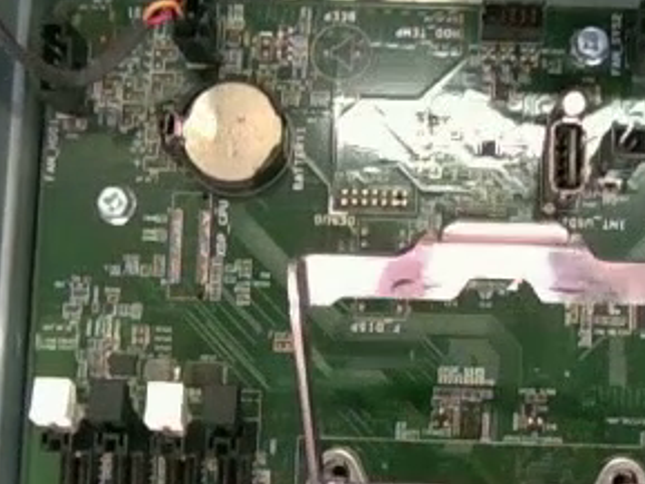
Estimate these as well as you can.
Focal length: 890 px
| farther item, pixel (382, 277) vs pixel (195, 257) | pixel (195, 257) |
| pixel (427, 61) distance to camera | 18.4 cm |
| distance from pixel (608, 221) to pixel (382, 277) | 6.7 cm |
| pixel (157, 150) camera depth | 18.7 cm |
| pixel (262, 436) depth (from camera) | 17.3 cm |
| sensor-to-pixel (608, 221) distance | 17.3 cm |
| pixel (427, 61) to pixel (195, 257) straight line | 6.1 cm |
